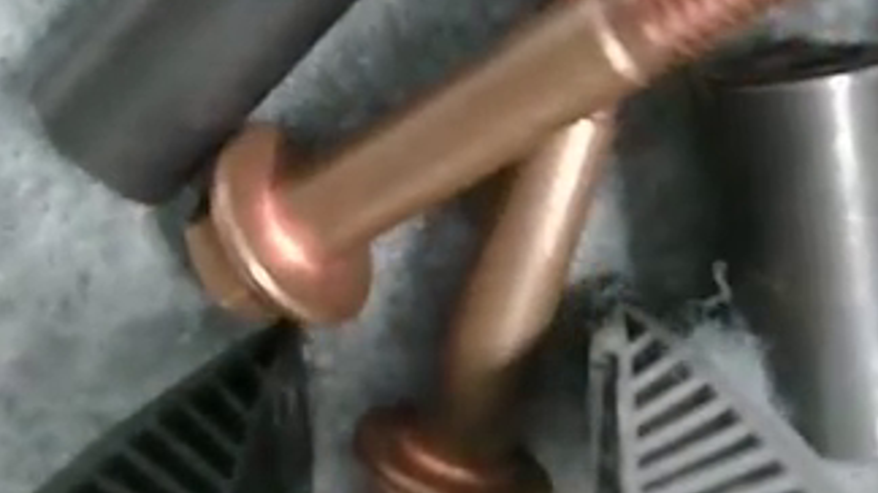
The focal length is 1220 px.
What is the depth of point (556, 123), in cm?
10.3
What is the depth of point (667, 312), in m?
0.117
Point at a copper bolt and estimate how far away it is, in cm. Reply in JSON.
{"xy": [513, 272], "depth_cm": 11.0}
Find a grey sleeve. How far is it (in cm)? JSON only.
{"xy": [827, 242], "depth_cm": 9.7}
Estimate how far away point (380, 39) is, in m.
0.114
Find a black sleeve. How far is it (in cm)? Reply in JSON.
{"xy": [212, 12], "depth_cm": 10.8}
